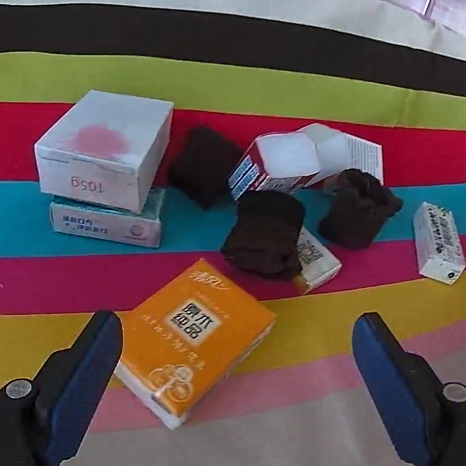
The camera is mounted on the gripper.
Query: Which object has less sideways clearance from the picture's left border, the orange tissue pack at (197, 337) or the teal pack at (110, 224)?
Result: the teal pack
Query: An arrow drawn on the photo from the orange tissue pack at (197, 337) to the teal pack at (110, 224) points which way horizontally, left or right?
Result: left
